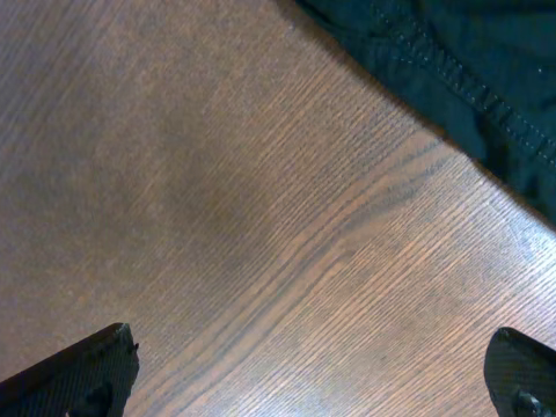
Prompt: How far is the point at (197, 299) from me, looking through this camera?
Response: 8.7 inches

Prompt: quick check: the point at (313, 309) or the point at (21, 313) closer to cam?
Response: the point at (313, 309)

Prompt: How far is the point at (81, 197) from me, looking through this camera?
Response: 8.9 inches

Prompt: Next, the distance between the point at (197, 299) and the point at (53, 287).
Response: 3.7 inches

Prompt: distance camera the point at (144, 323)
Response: 9.1 inches

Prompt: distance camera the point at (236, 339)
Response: 8.7 inches

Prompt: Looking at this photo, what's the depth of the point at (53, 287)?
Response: 9.5 inches

